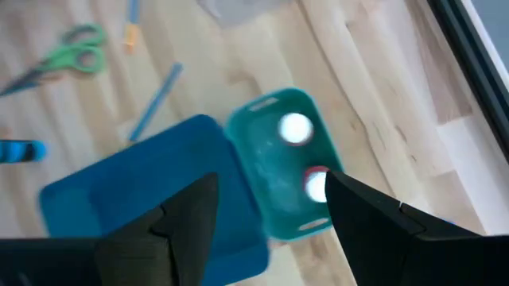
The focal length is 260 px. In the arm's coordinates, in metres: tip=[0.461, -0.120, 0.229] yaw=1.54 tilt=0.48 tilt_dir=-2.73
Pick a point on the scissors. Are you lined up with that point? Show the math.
Scissors: at (78, 55)
Spot straight below the gripper: (300, 167)
Gap right in the image ≈ -0.328 m
Gap up in the image ≈ 0.167 m
Image right, in the arm's axes = (cos(yaw), sin(yaw)) = (cos(1.54), sin(1.54)) = (0.031, 1.000)
Image up, in the arm's axes = (-sin(yaw), cos(yaw)) = (-1.000, 0.031)
Move = gap right * image right + gap up * image up = -0.328 * (0.031, 1.000) + 0.167 * (-1.000, 0.031) = (-0.177, -0.323) m
New position = tip + move = (0.461, -0.120) + (-0.177, -0.323) = (0.284, -0.443) m
Length of the move = sqrt((-0.177)^2 + (-0.323)^2) = 0.368 m
Lined up (within 0.02 m)? 0.368 >= 0.02, so no
